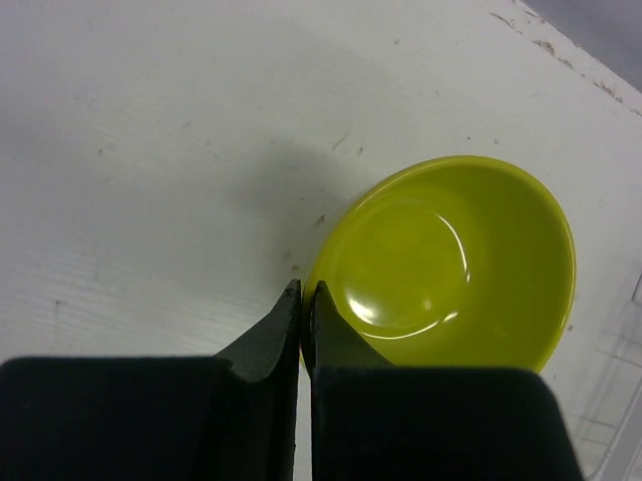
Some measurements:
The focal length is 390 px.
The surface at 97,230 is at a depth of 22.8 centimetres.
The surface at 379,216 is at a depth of 17.9 centimetres.
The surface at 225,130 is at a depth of 23.9 centimetres.
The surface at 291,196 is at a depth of 25.7 centimetres.
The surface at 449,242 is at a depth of 18.5 centimetres.
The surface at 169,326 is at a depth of 24.9 centimetres.
